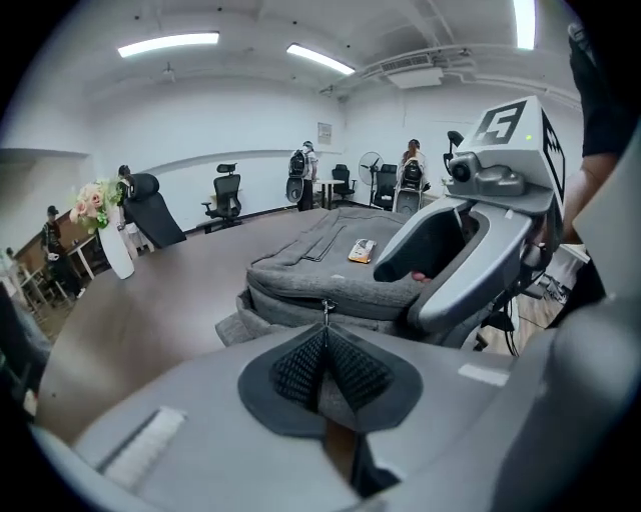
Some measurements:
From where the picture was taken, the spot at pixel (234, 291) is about 0.26 metres away.
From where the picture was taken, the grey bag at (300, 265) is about 0.27 metres away.
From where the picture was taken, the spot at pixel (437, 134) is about 1.92 metres away.
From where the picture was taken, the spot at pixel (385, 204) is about 2.68 metres away.
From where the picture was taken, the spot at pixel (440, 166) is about 2.11 metres away.
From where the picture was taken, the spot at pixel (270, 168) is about 2.92 metres away.
